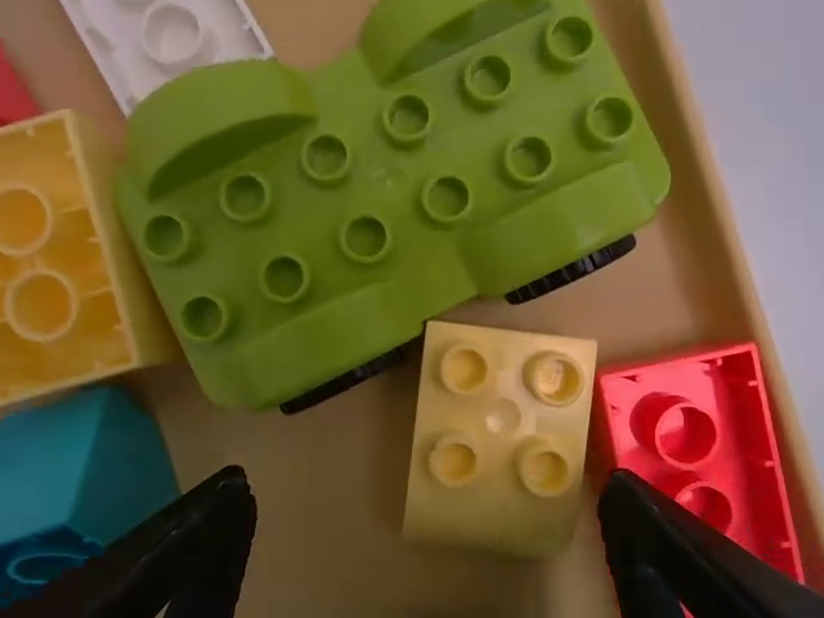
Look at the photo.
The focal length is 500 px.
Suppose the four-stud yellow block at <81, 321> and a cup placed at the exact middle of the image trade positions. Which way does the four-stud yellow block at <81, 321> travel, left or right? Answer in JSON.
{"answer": "right"}
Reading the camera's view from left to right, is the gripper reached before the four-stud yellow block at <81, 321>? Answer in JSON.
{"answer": "no"}
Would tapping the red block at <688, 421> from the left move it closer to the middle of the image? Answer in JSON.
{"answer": "no"}
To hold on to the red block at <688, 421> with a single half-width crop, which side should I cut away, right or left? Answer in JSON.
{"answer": "left"}
